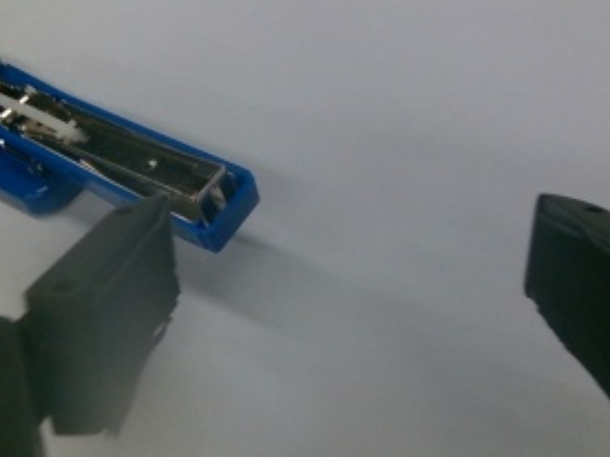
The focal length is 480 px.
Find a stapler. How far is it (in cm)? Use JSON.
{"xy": [49, 153], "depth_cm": 16.0}
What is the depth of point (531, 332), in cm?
13.7
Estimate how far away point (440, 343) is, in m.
0.138
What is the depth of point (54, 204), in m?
0.180
